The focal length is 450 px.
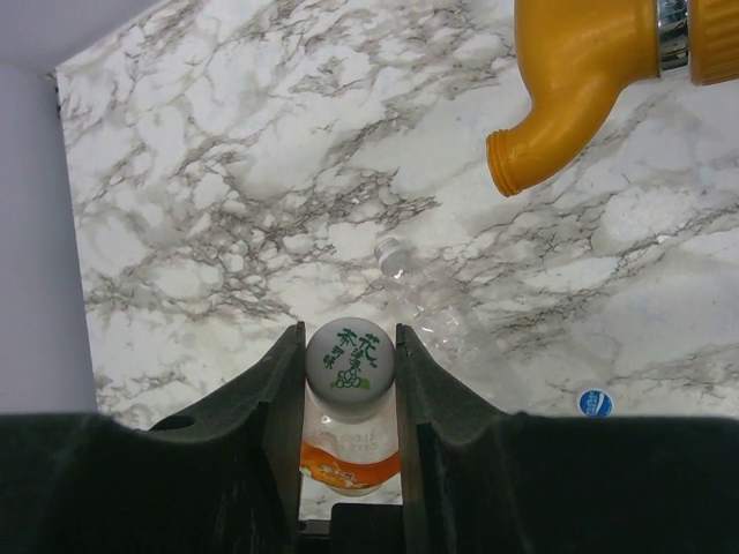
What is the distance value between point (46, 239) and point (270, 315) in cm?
40.9

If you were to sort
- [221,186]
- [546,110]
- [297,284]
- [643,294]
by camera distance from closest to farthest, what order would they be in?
[546,110] → [643,294] → [297,284] → [221,186]

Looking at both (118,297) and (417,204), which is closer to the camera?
(417,204)

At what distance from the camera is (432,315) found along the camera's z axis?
44.8 centimetres

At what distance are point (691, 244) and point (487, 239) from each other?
6.35 inches

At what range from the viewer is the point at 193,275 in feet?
1.883

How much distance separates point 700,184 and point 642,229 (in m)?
0.052

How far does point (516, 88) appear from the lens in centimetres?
40.8

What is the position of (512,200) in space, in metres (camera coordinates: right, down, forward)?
(0.127, -0.073, 0.413)

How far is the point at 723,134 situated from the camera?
34.7 cm

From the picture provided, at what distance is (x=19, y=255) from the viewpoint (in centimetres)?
63.3

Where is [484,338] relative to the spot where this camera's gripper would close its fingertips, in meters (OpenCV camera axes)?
(0.111, 0.036, 0.279)

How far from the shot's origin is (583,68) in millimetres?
115

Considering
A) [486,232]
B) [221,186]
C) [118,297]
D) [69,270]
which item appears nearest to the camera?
[486,232]

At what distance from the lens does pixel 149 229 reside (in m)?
0.603

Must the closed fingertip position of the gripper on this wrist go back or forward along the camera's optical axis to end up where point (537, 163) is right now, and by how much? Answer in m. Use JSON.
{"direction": "back", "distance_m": 0.020}

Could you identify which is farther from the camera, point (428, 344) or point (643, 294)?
point (428, 344)

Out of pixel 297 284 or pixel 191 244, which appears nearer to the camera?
pixel 297 284

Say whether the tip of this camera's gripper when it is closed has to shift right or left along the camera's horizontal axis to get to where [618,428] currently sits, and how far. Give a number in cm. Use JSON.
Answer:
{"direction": "right", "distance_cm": 2.4}

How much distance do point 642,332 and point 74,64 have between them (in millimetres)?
809

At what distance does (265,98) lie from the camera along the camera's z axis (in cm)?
52.0

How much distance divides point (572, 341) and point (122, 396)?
59.3 centimetres

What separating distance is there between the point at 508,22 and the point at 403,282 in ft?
0.851

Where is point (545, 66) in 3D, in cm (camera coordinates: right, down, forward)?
(4.6, -5.7, 12.0)

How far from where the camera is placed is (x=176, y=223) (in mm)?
583

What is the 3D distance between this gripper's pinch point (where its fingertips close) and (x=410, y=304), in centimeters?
31.0

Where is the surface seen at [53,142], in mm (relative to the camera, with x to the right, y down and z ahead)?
(-502, -217, 702)
